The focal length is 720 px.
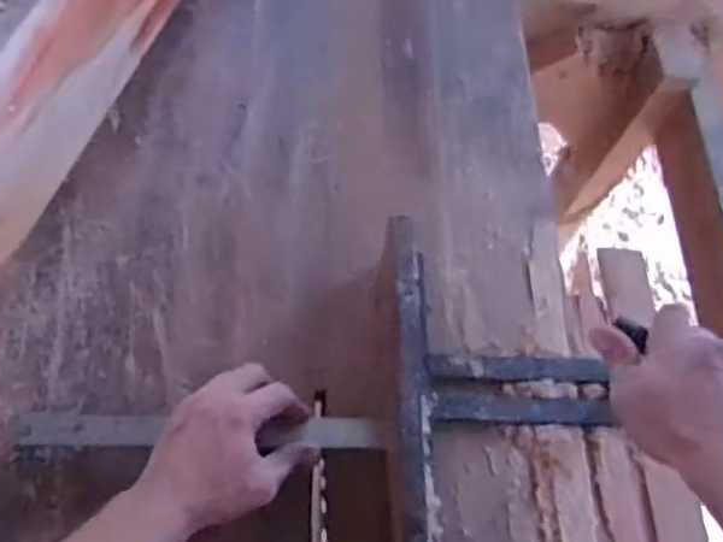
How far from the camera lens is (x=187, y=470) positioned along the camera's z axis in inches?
19.71

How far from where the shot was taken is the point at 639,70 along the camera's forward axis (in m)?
0.965

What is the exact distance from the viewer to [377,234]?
690mm

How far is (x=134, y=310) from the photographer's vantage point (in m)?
0.633

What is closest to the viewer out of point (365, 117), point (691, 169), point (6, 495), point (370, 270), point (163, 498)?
point (163, 498)

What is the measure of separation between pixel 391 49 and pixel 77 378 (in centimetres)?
48.8

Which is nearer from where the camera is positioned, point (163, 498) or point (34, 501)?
point (163, 498)

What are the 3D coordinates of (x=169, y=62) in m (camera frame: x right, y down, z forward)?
(-0.208, -0.227, 0.767)

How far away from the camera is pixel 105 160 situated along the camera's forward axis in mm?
706

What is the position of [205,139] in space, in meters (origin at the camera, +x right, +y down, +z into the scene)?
(-0.161, -0.136, 0.733)

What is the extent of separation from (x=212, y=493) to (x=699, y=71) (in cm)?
78.9

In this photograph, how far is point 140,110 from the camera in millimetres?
739

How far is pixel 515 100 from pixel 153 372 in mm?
483

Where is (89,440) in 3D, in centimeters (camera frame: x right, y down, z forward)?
(-22.2, 13.8, 57.4)

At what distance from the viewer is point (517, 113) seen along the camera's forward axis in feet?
2.594

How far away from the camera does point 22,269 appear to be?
640 mm

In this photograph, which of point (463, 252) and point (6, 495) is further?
point (463, 252)

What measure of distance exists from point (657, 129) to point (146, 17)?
2.185 feet

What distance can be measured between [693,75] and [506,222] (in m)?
0.391

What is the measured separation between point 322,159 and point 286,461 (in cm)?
32.3

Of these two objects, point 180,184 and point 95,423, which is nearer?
point 95,423

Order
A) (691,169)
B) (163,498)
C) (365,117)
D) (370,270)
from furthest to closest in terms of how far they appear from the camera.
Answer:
(691,169) > (365,117) > (370,270) > (163,498)

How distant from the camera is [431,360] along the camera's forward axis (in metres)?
0.634
